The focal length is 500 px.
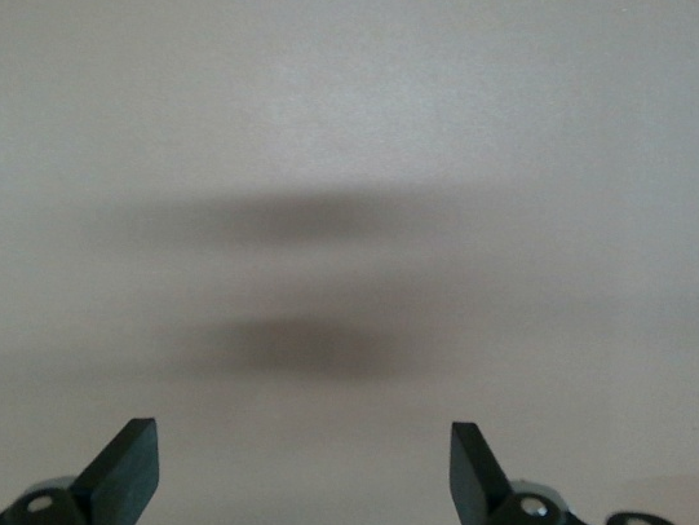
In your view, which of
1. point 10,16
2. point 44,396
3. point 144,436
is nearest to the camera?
point 144,436

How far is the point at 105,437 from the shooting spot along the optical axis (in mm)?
319

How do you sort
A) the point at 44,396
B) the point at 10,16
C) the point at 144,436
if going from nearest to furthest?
the point at 144,436 < the point at 10,16 < the point at 44,396

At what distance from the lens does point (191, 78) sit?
27.6 centimetres

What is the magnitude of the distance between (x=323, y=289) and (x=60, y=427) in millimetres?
193

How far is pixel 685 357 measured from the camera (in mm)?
311

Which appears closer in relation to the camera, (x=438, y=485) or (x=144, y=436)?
(x=144, y=436)

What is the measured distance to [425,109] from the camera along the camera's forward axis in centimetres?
28.0

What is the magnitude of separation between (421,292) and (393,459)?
111 mm

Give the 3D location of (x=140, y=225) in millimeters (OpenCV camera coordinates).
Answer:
(-123, -22, 292)

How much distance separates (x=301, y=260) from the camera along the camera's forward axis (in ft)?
0.97

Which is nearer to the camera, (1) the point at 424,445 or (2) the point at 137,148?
(2) the point at 137,148

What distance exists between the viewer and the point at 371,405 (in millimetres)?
315

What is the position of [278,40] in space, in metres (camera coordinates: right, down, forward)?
(-0.039, -0.122, 0.272)

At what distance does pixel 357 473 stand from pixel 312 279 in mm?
132

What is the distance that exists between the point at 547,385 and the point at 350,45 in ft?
0.77

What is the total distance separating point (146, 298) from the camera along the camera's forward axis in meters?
0.30

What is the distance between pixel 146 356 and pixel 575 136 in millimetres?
287

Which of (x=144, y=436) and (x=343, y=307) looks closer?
(x=144, y=436)

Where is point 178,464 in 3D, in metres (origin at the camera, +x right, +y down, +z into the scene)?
(-0.110, 0.131, 0.323)

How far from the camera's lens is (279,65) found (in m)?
0.28

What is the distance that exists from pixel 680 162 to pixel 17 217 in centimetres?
38.9

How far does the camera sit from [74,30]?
0.27 metres
